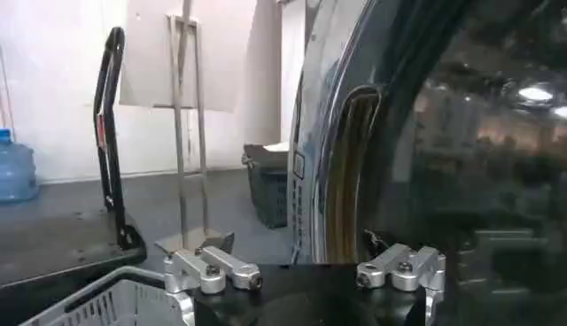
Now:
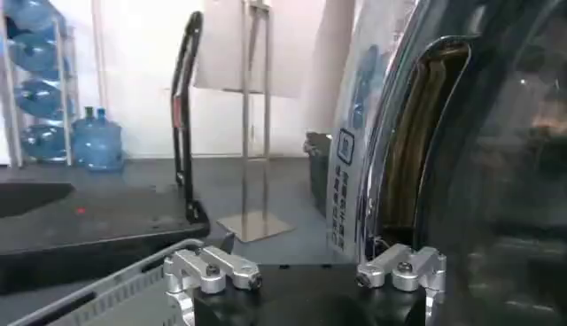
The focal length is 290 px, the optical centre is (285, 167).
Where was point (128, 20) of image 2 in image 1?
[33, 30]
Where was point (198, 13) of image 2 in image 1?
[119, 29]
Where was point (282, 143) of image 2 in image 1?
[217, 157]
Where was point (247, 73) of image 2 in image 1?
[177, 89]
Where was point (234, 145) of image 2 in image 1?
[166, 162]
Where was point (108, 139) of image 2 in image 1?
[17, 164]
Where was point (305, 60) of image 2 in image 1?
[236, 75]
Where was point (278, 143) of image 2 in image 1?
[213, 157]
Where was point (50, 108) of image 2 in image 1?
out of view
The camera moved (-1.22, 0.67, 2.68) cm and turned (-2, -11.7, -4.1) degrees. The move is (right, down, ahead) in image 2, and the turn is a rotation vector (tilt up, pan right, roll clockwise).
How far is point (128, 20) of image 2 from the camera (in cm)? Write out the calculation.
In image 1: (33, 30)
Lens distortion: small
Corrected for the turn = (33, 30) rotated by (2, 11.7, 4.1) degrees = (128, 23)
Disparity in y = 23 - 20 = 3 px, too small to triangulate
Depth ≈ 237.3 cm
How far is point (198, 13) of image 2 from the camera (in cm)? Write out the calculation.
In image 1: (119, 29)
Lens distortion: small
Corrected for the turn = (119, 29) rotated by (2, 11.7, 4.1) degrees = (198, 20)
Disparity in y = 20 - 13 = 7 px, too small to triangulate
Depth ≈ 90.1 cm
